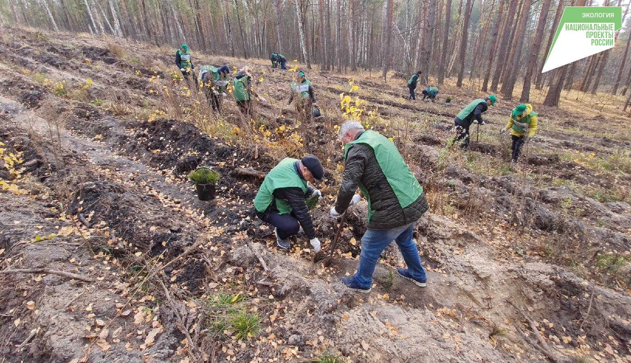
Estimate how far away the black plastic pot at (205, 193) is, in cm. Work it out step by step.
Edges: (196, 189), (215, 189)
Physical size ≈ 28.6 cm
Size in pixels = 215 - 196 = 19 px
Focal length ≈ 280 px
Depth = focal length * physical size / size in pixels = 280 * 28.6 / 19 = 421.5 cm
